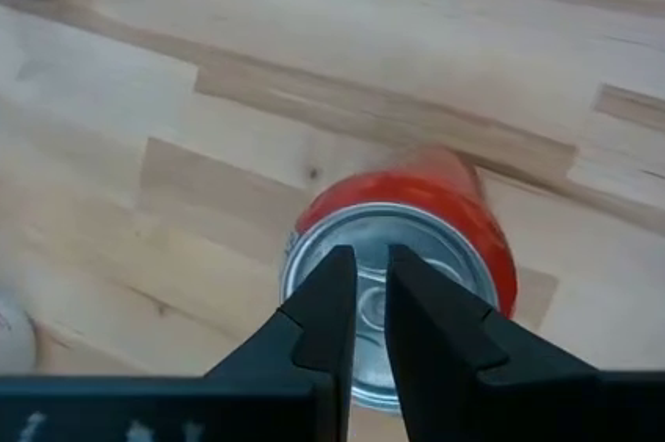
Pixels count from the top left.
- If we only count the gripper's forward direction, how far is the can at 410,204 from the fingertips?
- 0.014 metres.
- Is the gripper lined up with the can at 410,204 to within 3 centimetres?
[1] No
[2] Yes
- [2] Yes
